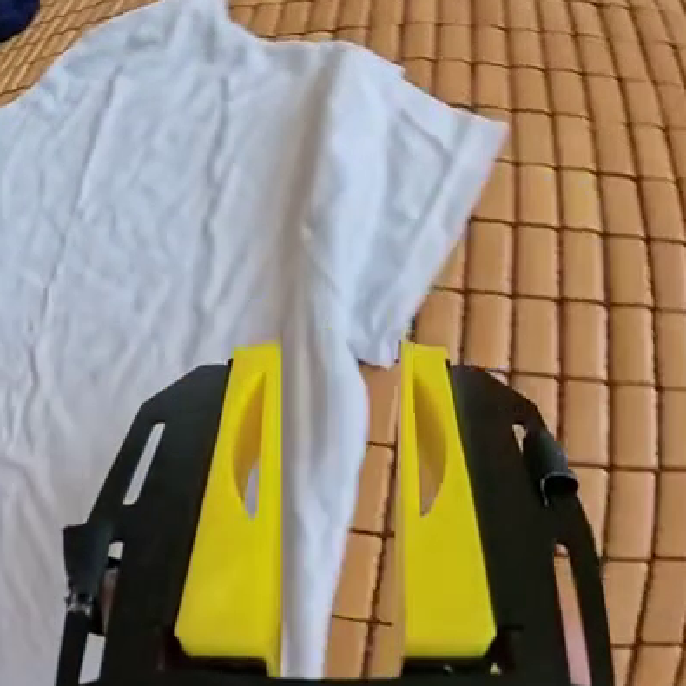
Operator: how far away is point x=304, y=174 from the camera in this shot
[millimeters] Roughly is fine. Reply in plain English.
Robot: The depth of point x=304, y=174 is 248 millimeters.
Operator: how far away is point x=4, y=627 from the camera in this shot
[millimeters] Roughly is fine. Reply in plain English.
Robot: The depth of point x=4, y=627 is 206 millimeters.
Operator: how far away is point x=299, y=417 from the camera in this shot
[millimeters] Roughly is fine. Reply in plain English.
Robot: The depth of point x=299, y=417 is 204 millimeters.
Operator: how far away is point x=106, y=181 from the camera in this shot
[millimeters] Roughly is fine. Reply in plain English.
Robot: The depth of point x=106, y=181 is 285 millimeters.
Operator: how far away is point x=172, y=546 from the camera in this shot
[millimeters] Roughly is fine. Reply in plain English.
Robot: The depth of point x=172, y=546 is 69 millimeters.
